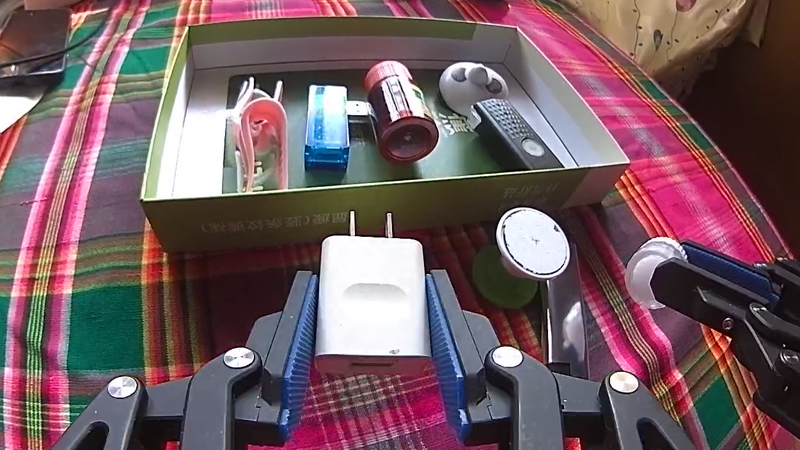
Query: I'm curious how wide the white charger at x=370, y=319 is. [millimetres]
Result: The white charger at x=370, y=319: about 30 millimetres.
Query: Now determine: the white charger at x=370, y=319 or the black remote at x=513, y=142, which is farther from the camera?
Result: Farther: the black remote
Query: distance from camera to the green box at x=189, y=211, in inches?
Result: Looks like 5 inches.
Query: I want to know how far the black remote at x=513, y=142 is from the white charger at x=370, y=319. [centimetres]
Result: They're about 13 centimetres apart.
